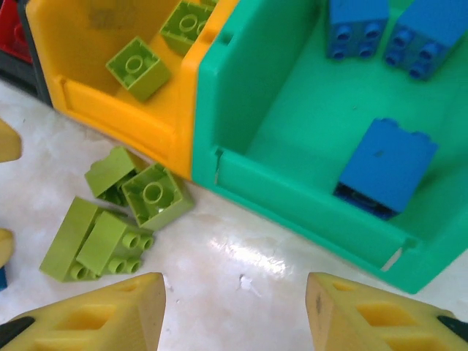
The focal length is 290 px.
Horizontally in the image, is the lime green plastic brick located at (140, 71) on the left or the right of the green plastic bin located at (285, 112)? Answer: left
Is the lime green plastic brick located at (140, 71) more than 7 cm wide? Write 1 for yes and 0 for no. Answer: 0
